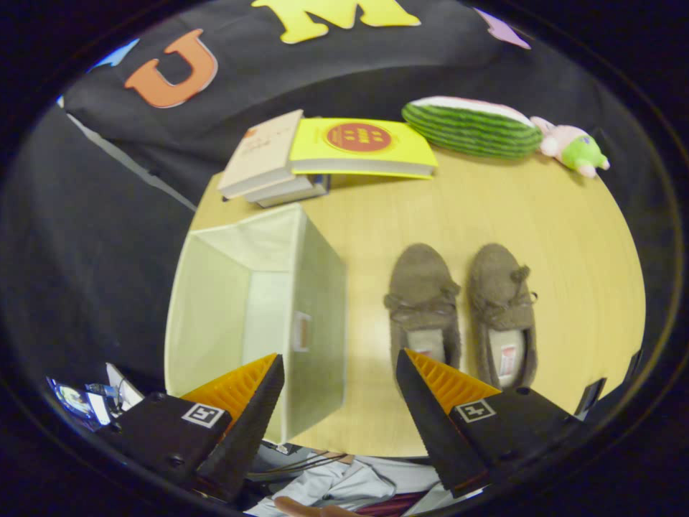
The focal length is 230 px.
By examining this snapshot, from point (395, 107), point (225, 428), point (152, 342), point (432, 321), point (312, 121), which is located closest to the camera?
point (225, 428)

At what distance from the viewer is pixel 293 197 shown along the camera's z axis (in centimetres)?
49.0

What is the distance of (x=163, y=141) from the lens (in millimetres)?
546

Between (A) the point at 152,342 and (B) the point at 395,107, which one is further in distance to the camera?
(A) the point at 152,342

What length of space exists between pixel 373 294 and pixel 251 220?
0.719 ft

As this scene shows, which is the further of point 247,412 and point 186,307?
point 186,307

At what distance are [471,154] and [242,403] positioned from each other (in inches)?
22.20

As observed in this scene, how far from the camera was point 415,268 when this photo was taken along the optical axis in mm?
300

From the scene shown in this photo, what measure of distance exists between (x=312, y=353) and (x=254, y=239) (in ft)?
0.640

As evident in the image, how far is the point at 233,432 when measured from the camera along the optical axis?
5.6 centimetres

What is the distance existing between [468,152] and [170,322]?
2.079ft

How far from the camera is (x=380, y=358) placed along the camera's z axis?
0.312 metres

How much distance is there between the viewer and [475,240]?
0.351m

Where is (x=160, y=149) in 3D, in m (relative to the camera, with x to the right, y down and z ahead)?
(-0.681, -0.483, 0.582)

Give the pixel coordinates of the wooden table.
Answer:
[559, 236]

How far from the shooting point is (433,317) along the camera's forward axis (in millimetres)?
250

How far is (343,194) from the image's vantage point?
478 mm

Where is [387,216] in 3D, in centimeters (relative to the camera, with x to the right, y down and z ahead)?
(7.9, -8.9, 42.2)
